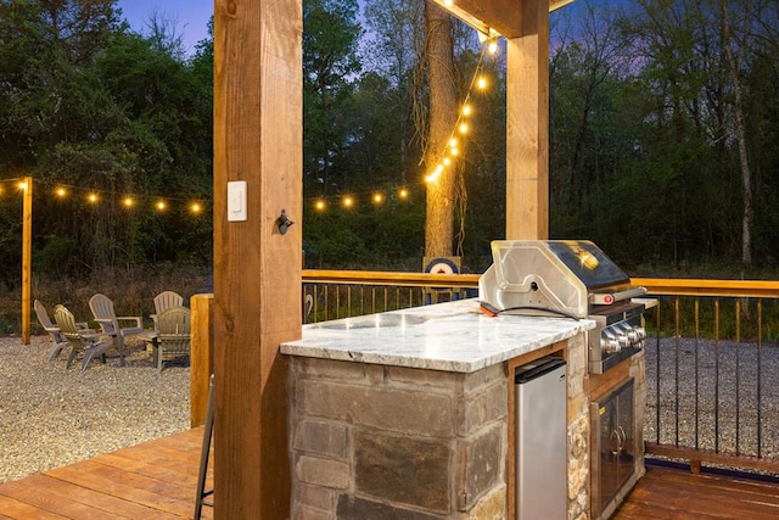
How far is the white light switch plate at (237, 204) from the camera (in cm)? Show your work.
Edges: (237, 180), (236, 222)
Actual size ≈ 12.3 cm
Size in pixels = √((237 − 236)² + (222 − 180)²) = 42 px
Focal length ≈ 640 px
Depth = focal length × actual size ÷ size in pixels = 640 × 12.3 ÷ 42 = 187.4 cm
